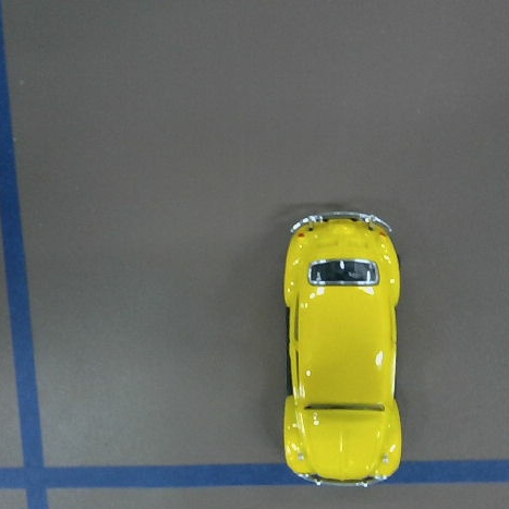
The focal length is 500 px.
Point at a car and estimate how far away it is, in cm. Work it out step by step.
Location: (343, 438)
Opposite edges: (288, 348), (396, 348)
Size in pixels = 396 - 288 = 108 px
Physical size ≈ 4.3 cm
Depth = focal length × physical size / size in pixels = 500 × 4.3 / 108 = 19.9 cm
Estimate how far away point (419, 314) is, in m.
0.225
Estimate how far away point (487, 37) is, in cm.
21.9
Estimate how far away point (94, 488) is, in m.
0.237
